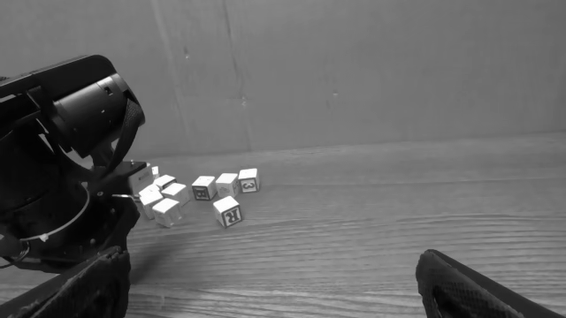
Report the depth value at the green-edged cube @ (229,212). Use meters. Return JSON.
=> {"result_m": 0.407}
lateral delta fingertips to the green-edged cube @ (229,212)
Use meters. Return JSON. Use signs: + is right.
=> {"right_m": -0.074}
